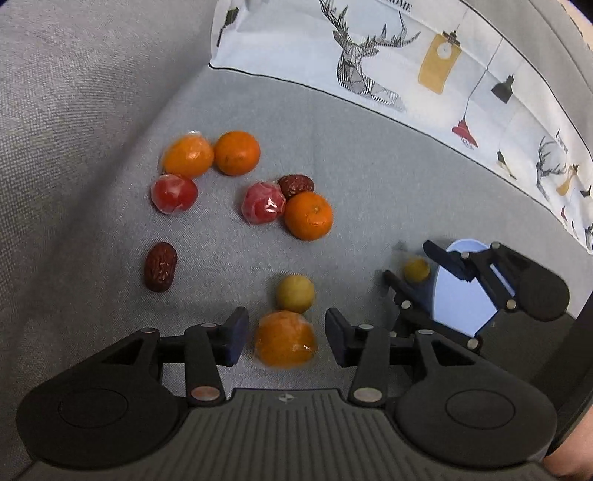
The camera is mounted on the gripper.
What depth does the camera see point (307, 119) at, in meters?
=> 0.285
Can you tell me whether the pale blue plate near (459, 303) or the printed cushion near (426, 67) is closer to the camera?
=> pale blue plate
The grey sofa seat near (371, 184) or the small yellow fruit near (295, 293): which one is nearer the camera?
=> small yellow fruit
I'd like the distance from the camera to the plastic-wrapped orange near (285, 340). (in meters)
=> 0.145
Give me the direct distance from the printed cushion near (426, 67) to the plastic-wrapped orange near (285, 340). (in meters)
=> 0.472
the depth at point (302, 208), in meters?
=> 0.212
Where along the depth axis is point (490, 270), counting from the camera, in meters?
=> 0.136
